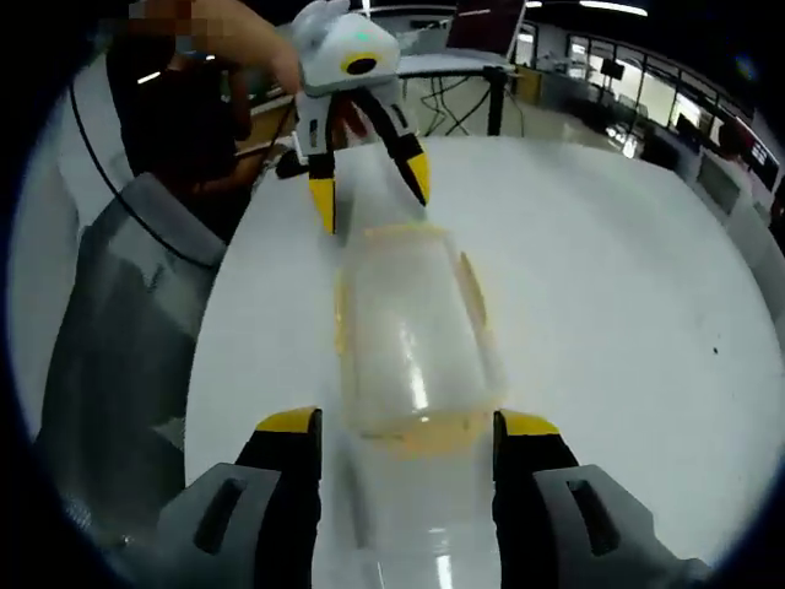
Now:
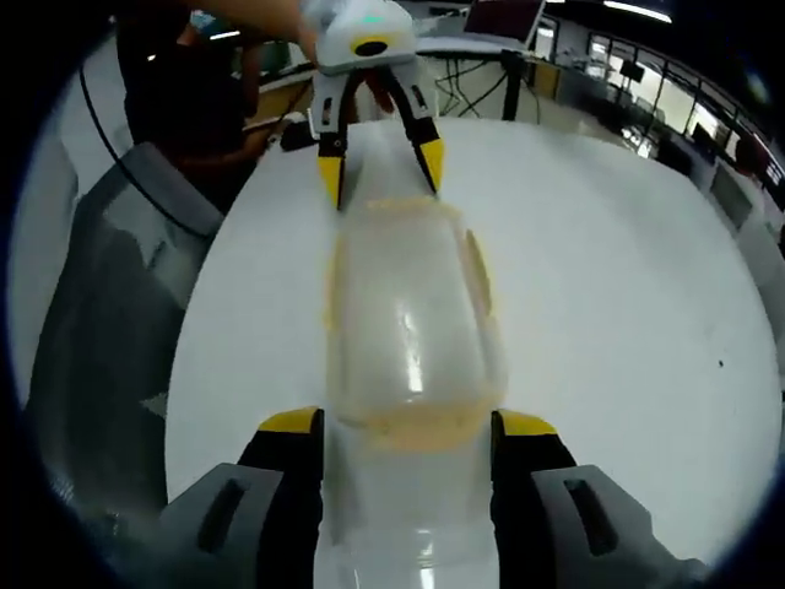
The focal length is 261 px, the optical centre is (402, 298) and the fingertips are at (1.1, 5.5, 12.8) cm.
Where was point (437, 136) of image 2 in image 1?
[421, 151]
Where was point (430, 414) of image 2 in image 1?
[436, 421]
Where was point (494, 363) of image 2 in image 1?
[493, 372]
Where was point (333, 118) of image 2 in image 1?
[320, 140]
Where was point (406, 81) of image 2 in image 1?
[386, 101]
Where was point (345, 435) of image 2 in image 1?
[357, 444]
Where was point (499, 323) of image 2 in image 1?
[495, 335]
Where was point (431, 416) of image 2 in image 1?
[436, 422]
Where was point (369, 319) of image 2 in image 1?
[375, 339]
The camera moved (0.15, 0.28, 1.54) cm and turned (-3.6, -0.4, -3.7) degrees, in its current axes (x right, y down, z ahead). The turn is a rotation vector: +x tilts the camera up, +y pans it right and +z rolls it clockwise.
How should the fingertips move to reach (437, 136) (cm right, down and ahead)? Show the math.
Match in image 1: (421, 151)
Lens distortion: too large to triangulate
Depth by eye ≈ 18.8 cm
Right of the camera ≈ 2.9 cm
Down from the camera ≈ -13.6 cm
Offset = (right, down, depth) − fingertips = (2.9, -13.6, 18.8) − (1.1, 5.5, 12.8) = (1.8, -19.1, 6.0) cm
If I closed now, would that point be between the fingertips? no
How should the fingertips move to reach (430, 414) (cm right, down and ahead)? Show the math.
Match in image 1: (436, 421)
Lens distortion: too large to triangulate
Depth by eye ≈ 14.0 cm
Right of the camera ≈ 1.6 cm
Down from the camera ≈ 6.7 cm
Offset = (right, down, depth) − fingertips = (1.6, 6.7, 14.0) − (1.1, 5.5, 12.8) = (0.5, 1.2, 1.2) cm
If I closed now, would that point be between the fingertips? maybe
